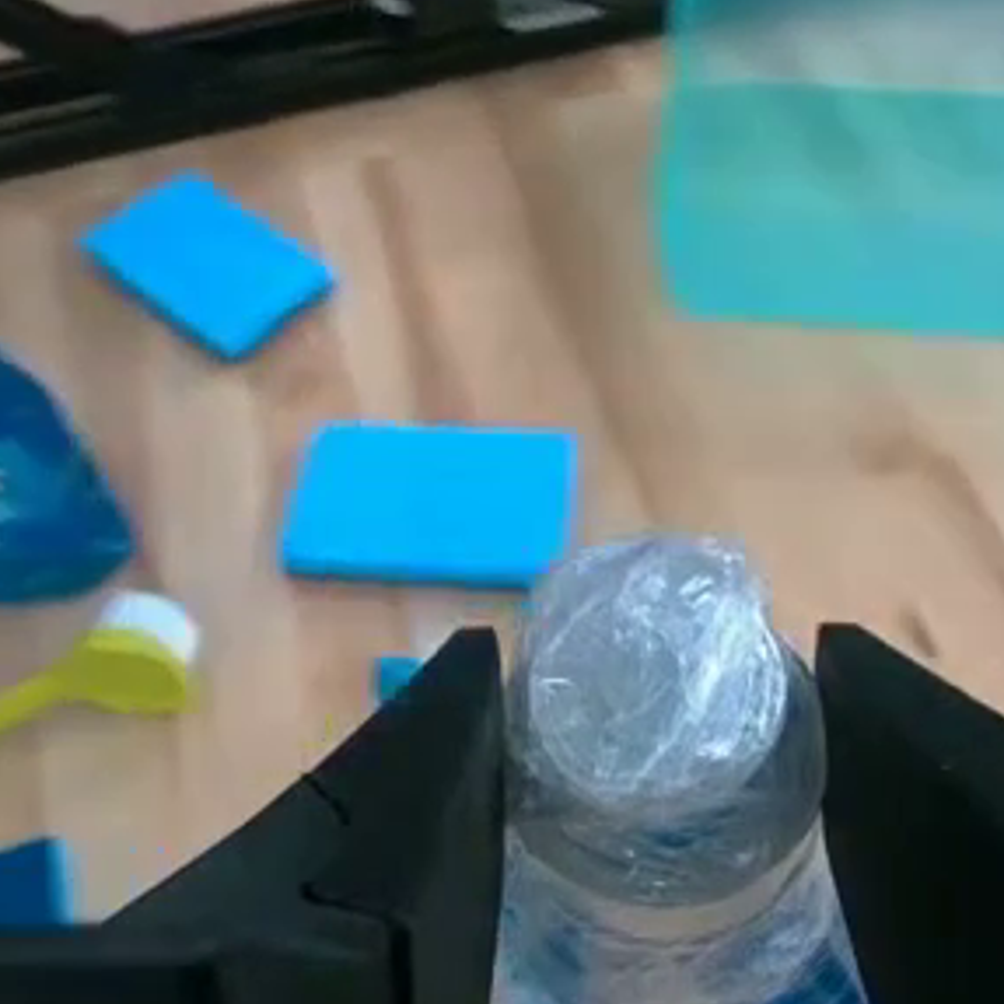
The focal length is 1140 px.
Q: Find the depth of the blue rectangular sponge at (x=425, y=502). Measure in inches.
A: The blue rectangular sponge at (x=425, y=502) sits about 16.9 in away.
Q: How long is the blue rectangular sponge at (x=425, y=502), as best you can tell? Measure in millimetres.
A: Roughly 107 mm at its longest.
